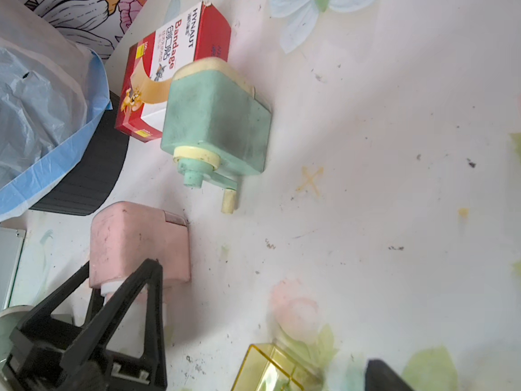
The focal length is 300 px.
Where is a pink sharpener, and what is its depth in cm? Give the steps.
Position in the image: (136, 233)
Opposite edges: (90, 250), (188, 245)
Size in pixels = √((188 - 90)² + (250 - 245)²) = 98 px
Physical size ≈ 8.5 cm
Depth = focal length · physical size / size in pixels = 300 · 8.5 / 98 = 26.0 cm
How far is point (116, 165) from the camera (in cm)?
41.4
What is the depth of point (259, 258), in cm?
24.4
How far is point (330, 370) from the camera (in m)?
0.193
